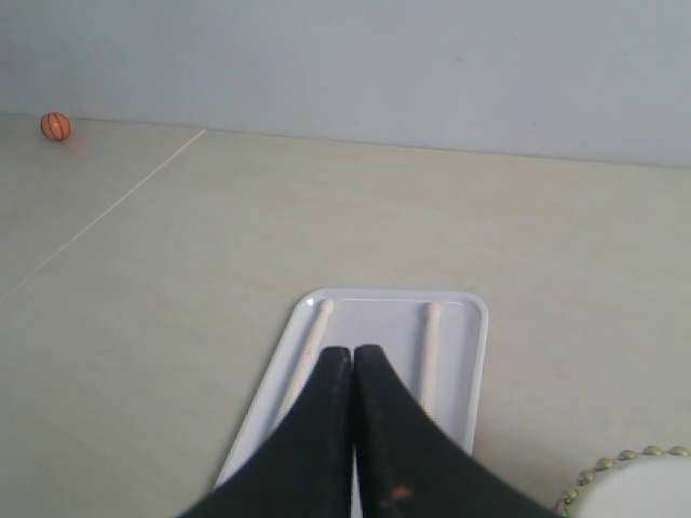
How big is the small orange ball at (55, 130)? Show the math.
Physical span ≈ 5.8 cm
Endpoints: (55, 112), (55, 140)
Apparent span = 140 - 112 = 28 px
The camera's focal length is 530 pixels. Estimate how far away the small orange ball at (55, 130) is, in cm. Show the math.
Distance from the camera = focal length × physical span / apparent span = 530 × 5.8 / 28 = 109.8 cm
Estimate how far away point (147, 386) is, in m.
0.539
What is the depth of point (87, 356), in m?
0.596
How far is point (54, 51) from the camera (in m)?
1.022
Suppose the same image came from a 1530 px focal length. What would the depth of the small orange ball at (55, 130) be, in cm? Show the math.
Distance from the camera = focal length × physical span / apparent span = 1530 × 5.8 / 28 = 316.9 cm
